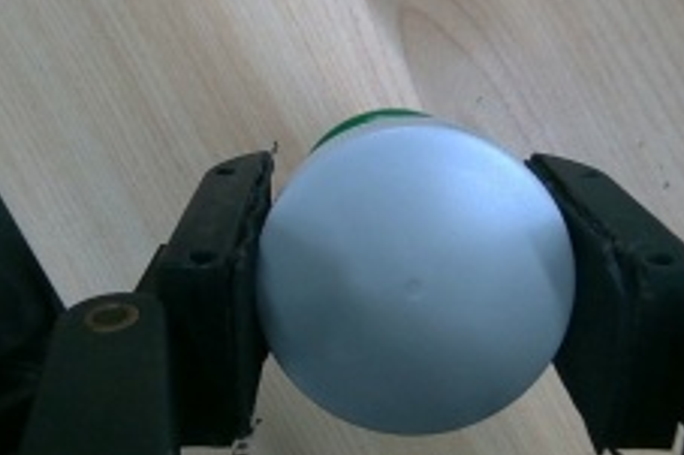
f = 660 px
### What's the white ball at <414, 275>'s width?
39 mm.

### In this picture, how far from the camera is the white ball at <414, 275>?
79 mm.

